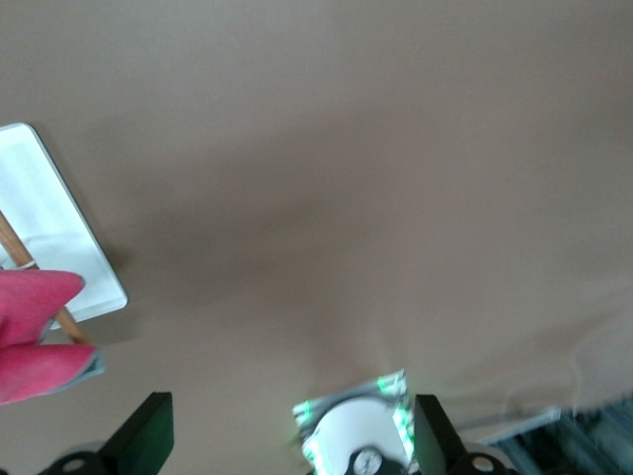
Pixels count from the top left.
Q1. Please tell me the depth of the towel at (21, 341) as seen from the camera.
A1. 38.6 centimeters

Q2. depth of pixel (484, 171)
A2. 57.0 centimeters

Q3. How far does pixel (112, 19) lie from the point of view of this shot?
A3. 41.8 centimeters

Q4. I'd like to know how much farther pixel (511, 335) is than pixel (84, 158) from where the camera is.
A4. 24.3 centimeters

